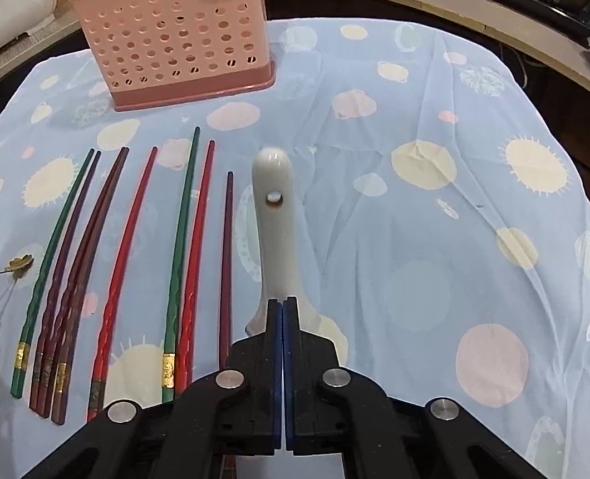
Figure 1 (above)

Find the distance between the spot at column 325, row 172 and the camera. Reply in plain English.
Roughly 24.7 cm.
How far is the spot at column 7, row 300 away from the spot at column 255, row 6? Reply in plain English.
Close to 32.5 cm.
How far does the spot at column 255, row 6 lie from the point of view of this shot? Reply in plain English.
I'd say 25.4 cm.
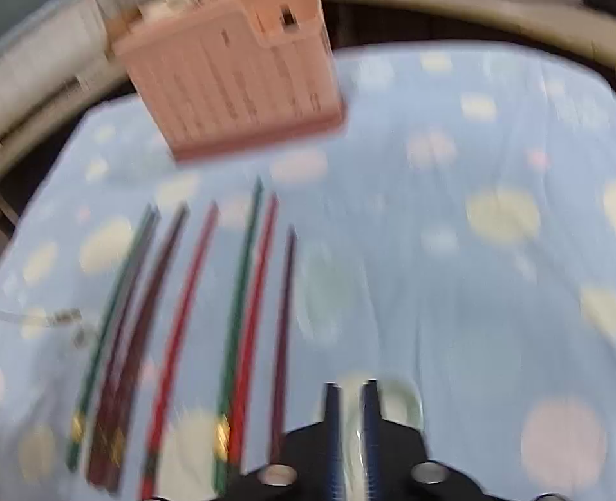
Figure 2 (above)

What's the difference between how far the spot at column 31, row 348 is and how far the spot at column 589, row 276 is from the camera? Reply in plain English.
Roughly 9.6 cm farther from the camera.
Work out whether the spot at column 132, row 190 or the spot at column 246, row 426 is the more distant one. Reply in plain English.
Looks like the spot at column 132, row 190.
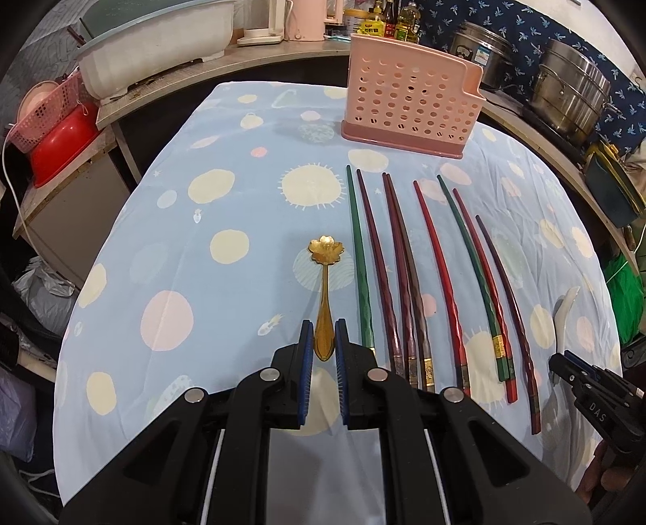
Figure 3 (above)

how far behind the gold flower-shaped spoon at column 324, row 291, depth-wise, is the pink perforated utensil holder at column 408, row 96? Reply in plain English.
Roughly 6.4 cm farther from the camera.
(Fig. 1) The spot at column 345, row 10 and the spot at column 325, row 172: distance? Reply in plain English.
They're about 58.8 cm apart.
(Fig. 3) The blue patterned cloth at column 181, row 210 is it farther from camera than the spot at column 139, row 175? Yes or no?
No
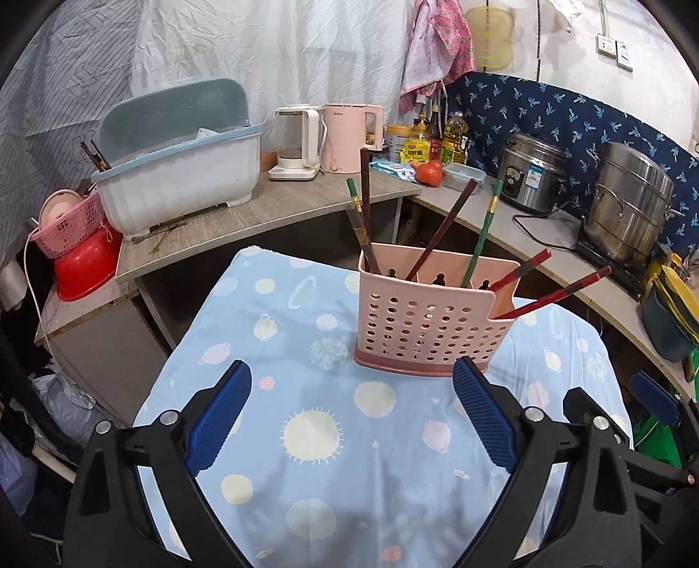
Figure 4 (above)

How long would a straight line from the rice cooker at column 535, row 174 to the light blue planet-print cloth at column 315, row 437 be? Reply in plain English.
About 92.3 cm.
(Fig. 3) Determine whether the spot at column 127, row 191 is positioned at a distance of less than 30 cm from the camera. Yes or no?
No
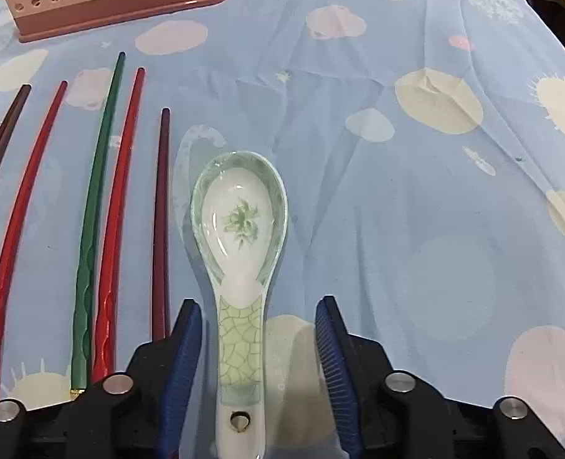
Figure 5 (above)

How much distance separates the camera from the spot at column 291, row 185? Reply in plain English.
Somewhere near 16.3 cm.
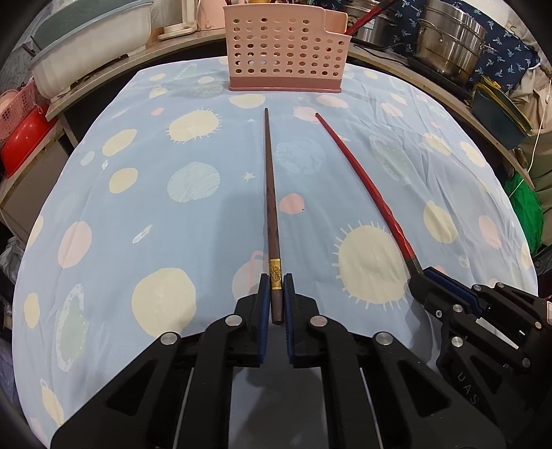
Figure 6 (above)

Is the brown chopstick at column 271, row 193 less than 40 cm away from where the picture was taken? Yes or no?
Yes
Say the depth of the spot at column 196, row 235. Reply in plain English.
Around 14.2 cm.
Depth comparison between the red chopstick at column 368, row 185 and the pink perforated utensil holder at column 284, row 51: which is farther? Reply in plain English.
The pink perforated utensil holder.
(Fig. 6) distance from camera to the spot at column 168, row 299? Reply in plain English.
Roughly 11.5 cm from the viewpoint.
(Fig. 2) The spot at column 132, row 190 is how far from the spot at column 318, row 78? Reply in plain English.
It comes to 22.3 cm.
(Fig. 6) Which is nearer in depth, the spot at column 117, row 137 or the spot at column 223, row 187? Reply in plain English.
The spot at column 223, row 187 sits closer.
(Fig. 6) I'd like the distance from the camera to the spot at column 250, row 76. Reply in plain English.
It's roughly 26.4 cm from the lens.
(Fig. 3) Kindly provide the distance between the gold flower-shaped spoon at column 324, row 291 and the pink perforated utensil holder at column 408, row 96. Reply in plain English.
It's about 25.4 cm.
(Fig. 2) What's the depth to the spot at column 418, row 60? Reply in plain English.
That's 39.6 cm.
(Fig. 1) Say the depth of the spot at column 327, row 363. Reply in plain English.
Somewhere near 8.8 cm.
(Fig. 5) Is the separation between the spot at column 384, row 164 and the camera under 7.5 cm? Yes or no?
No
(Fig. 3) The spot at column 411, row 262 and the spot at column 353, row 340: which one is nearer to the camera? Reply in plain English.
The spot at column 353, row 340 is closer to the camera.
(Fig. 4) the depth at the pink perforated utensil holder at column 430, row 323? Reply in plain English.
27.0 cm from the camera.
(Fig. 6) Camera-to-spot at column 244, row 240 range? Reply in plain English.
Roughly 14.3 cm from the viewpoint.
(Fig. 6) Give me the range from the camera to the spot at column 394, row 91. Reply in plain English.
I'd estimate 32.4 cm.
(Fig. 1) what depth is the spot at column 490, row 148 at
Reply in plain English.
The camera is 24.9 cm from the spot at column 490, row 148.
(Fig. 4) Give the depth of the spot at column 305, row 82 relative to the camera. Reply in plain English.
I'd estimate 72.3 cm.
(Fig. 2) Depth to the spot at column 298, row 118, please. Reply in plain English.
It's 35.2 cm away.
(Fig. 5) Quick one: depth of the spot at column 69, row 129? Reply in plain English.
Roughly 18.4 cm.
